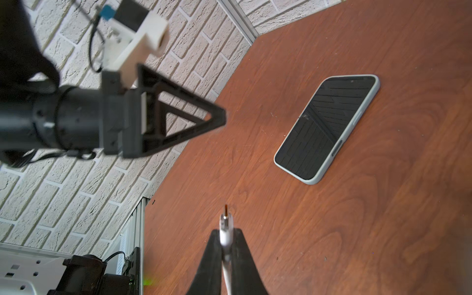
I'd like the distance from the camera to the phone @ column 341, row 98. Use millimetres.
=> 223
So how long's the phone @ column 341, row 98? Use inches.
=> 6.0
